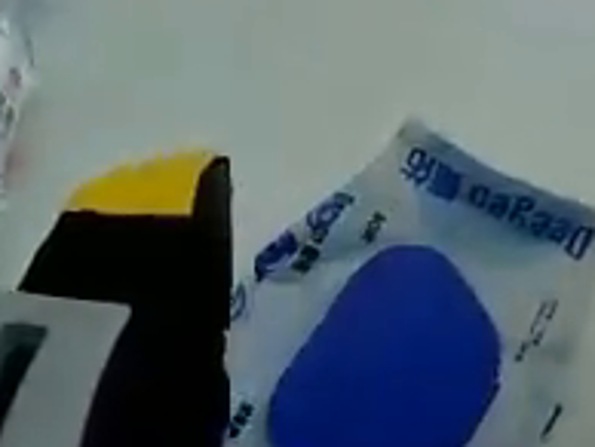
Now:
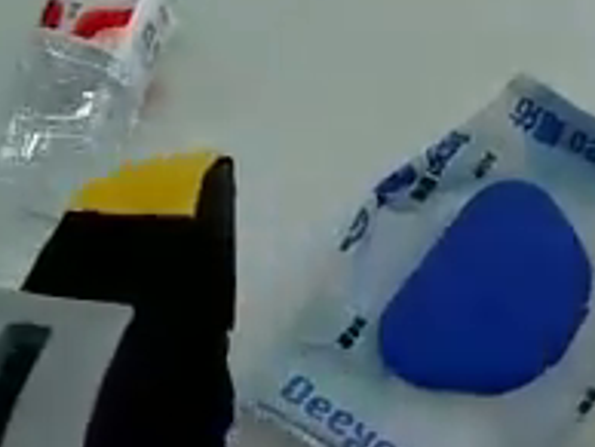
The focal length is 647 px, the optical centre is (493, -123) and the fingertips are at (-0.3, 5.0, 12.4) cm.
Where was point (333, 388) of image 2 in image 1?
out of view
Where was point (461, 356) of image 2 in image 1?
[360, 442]
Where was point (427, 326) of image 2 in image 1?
[320, 411]
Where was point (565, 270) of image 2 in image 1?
[470, 342]
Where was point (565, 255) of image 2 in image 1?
[470, 325]
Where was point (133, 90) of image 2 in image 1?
out of view
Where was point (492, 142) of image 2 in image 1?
[380, 201]
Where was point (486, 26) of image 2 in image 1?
[376, 57]
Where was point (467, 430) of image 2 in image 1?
out of view
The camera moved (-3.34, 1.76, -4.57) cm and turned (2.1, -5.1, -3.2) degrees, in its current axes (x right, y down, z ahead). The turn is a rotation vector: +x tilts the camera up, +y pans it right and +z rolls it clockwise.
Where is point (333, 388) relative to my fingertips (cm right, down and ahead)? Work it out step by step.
Match in image 1: out of view, so can't triangulate
Depth by eye ≈ 18.0 cm
Right of the camera ≈ -6.0 cm
Down from the camera ≈ 19.2 cm
Offset = (right, down, depth) - fingertips = (-6.0, 19.2, 18.0) - (-0.3, 5.0, 12.4) = (-5.7, 14.2, 5.6) cm
Between the fingers? no
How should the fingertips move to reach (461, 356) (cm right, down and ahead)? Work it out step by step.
Match in image 1: (360, 442)
Lens distortion: too large to triangulate
Depth by eye ≈ 20.3 cm
Right of the camera ≈ -1.3 cm
Down from the camera ≈ 18.9 cm
Offset = (right, down, depth) - fingertips = (-1.3, 18.9, 20.3) - (-0.3, 5.0, 12.4) = (-1.0, 13.9, 7.9) cm
Between the fingers? no
